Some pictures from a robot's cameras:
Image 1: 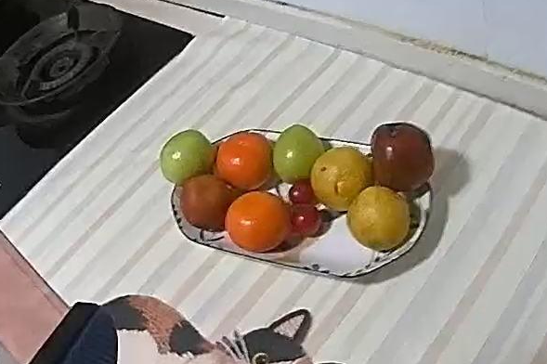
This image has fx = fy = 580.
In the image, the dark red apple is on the right.
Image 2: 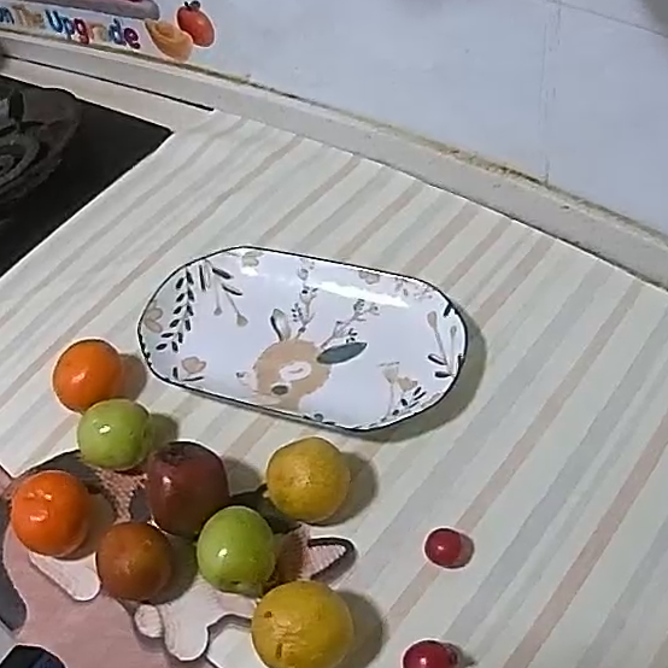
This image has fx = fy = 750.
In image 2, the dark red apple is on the left.
